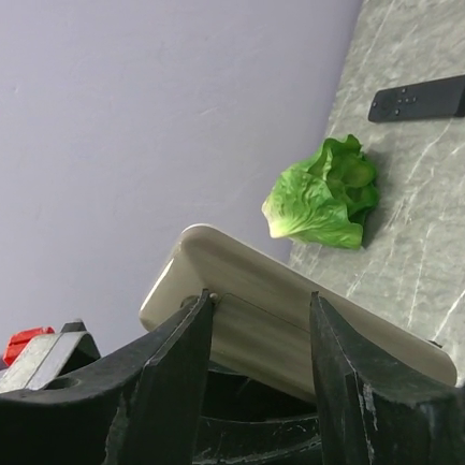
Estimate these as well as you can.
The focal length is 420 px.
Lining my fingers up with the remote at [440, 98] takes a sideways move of 16.3 cm right.
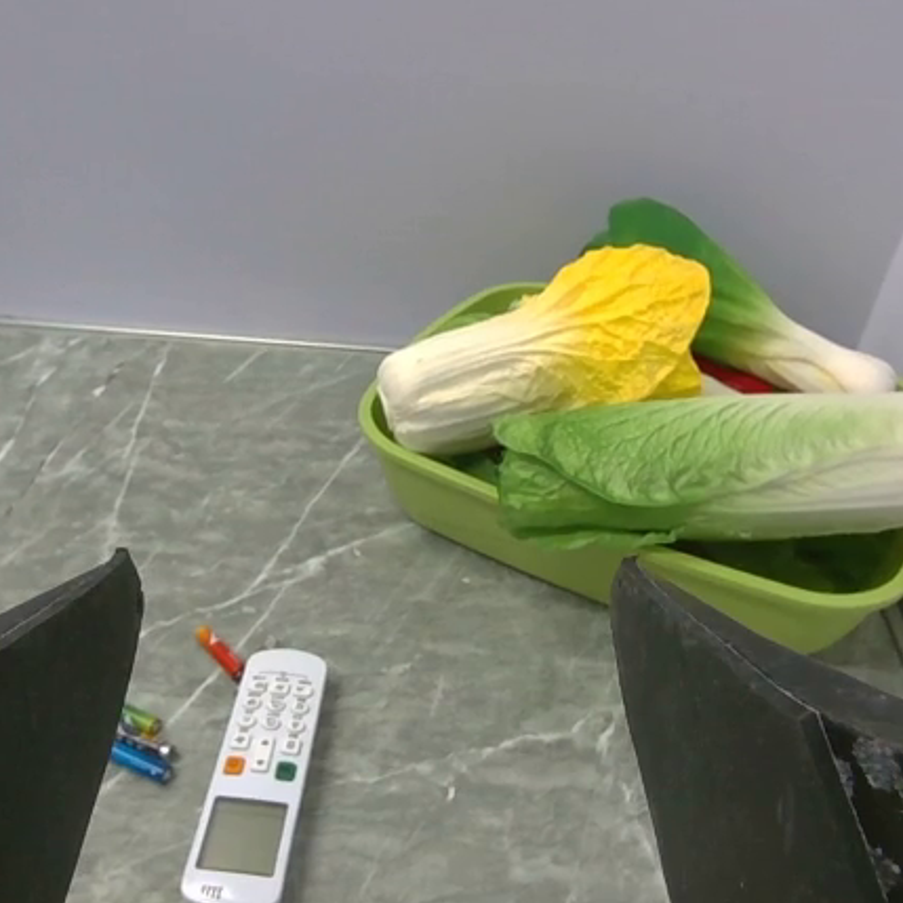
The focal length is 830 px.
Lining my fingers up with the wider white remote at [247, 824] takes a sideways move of 6.8 cm left.
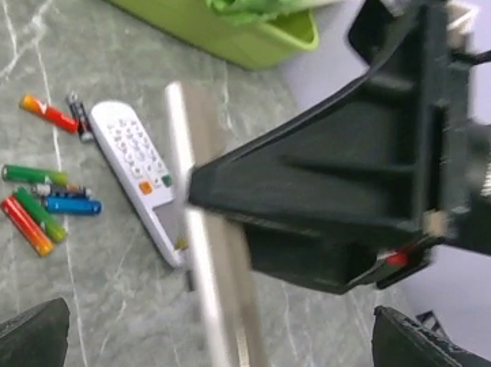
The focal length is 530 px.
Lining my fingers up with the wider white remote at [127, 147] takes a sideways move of 8.5 cm left.
